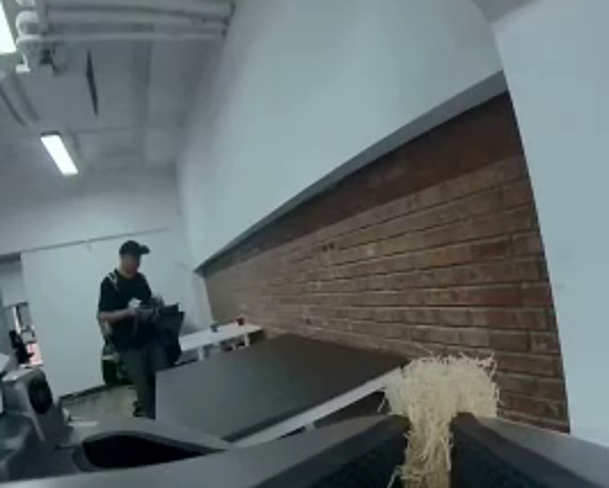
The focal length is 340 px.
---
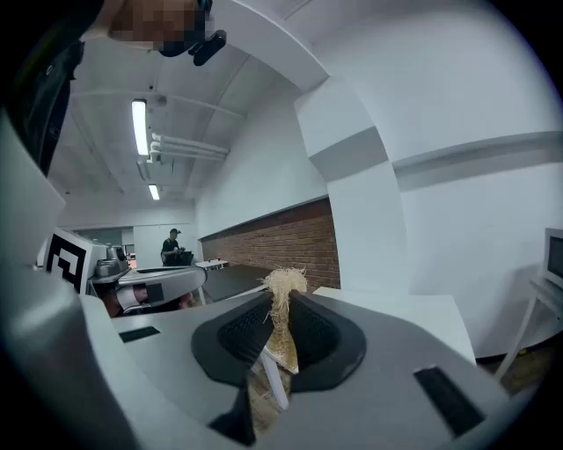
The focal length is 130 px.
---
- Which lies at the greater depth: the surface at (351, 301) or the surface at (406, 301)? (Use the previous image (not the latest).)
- Comparing the surface at (406, 301) and the surface at (351, 301), the more distant object is the surface at (351, 301).
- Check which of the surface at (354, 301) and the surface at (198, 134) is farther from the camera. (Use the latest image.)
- Ranking the surface at (354, 301) and the surface at (198, 134) by depth, the farther comes out as the surface at (198, 134).
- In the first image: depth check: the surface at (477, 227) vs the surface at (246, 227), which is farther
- Comparing the surface at (477, 227) with the surface at (246, 227), the object at greater depth is the surface at (246, 227).
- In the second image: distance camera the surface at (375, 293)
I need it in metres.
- The distance from the camera to the surface at (375, 293) is 0.63 m.
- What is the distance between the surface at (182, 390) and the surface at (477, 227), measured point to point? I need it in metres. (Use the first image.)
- A straight line from the surface at (182, 390) to the surface at (477, 227) would be 1.23 m long.
